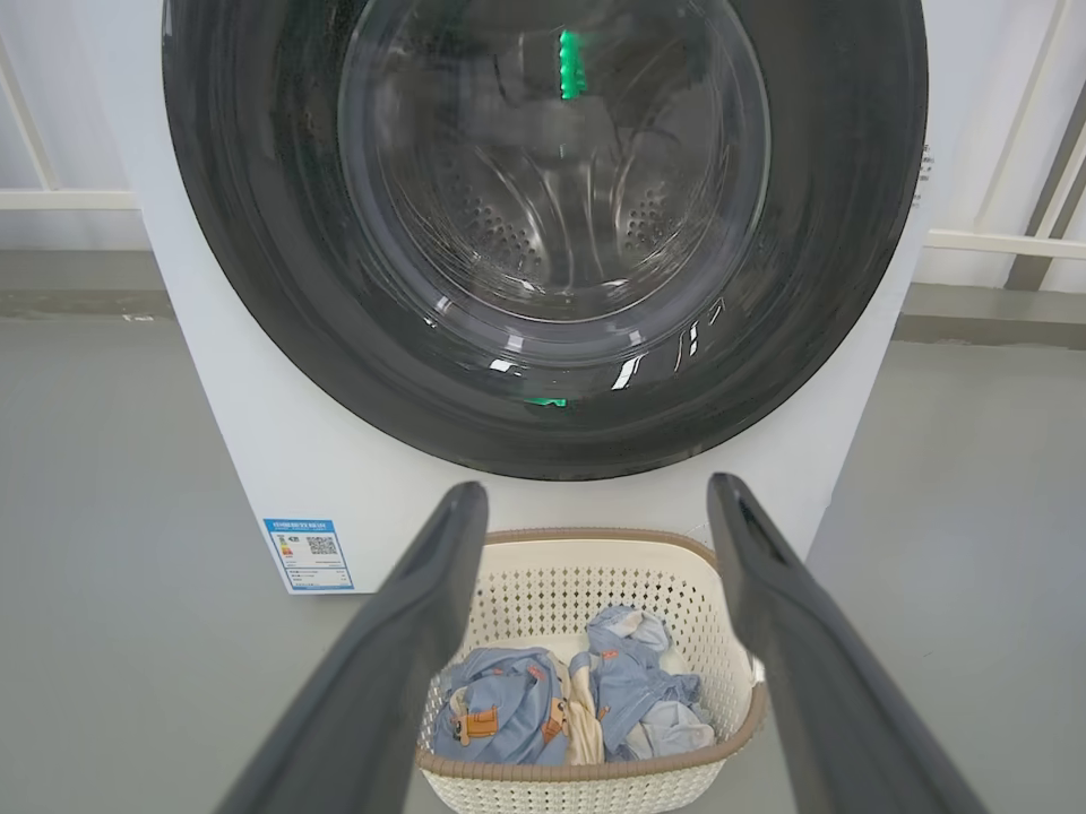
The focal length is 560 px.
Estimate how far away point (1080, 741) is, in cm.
51.9
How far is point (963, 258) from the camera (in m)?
1.454
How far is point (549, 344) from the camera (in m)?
0.479
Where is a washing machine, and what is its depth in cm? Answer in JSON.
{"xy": [541, 218], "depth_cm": 44.5}
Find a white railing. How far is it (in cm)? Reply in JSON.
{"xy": [53, 199], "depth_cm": 110.0}
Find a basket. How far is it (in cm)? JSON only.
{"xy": [556, 572], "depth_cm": 55.7}
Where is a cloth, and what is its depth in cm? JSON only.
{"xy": [506, 710], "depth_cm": 43.8}
